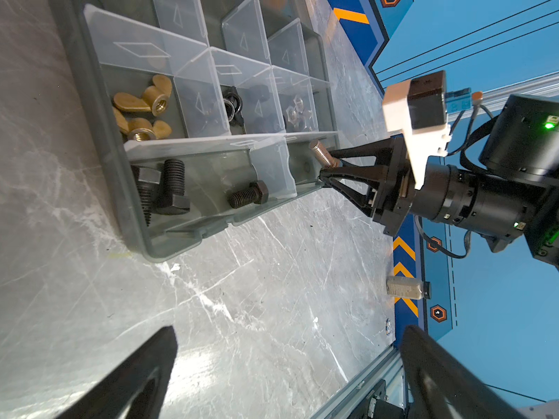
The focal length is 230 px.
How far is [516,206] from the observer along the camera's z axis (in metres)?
0.21

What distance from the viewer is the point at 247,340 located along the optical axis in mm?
263

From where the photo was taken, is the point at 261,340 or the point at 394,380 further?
the point at 394,380

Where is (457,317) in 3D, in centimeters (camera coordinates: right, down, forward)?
(52.4, 29.7, 67.2)

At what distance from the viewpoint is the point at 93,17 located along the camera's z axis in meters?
0.13

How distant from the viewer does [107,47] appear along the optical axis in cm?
15.4

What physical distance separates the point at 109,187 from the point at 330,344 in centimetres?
38.7

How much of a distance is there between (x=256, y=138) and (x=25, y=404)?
8.53 inches

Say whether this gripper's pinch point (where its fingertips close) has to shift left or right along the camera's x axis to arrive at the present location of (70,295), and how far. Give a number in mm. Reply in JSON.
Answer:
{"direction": "left", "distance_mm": 135}

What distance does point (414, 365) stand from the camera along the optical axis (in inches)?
3.51

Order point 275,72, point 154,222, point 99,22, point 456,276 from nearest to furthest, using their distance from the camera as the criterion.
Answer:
point 99,22, point 154,222, point 275,72, point 456,276

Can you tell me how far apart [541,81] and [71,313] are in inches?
41.03

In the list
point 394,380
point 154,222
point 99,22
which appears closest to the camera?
point 99,22

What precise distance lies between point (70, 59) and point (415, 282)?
28.89 inches

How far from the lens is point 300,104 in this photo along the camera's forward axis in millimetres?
300

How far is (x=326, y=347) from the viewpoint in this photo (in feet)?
1.28

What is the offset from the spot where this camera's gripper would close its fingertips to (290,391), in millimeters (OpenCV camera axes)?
(12, 175, 219)

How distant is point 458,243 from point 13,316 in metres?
0.90

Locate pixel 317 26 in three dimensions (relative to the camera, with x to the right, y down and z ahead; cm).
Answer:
(7.1, -32.2, 43.3)

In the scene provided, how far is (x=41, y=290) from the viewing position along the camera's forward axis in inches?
5.75

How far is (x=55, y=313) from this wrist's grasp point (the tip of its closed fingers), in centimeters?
15.0

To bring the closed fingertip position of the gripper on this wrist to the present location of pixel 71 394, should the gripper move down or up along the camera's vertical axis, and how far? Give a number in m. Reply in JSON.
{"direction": "down", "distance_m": 0.058}

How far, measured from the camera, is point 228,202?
0.822ft

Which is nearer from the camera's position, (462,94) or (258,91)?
(462,94)

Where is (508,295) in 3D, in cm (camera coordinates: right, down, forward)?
(62.3, 21.7, 61.4)

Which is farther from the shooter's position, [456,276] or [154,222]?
[456,276]

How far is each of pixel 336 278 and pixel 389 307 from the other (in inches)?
13.88
